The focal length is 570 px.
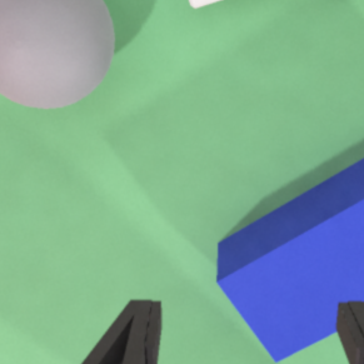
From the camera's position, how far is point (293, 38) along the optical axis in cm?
18.9

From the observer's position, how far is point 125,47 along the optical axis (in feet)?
0.64

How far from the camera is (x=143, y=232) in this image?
21.8 centimetres

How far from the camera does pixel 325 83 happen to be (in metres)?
0.19

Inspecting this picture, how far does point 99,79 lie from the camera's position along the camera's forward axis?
0.568ft

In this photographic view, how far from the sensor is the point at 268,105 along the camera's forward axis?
0.648 feet

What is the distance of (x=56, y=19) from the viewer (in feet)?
0.51

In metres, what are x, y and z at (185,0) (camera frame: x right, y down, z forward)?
(0.001, -0.060, 0.188)

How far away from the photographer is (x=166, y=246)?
21.9 centimetres

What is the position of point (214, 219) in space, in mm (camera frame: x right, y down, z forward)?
(12, 14, 214)
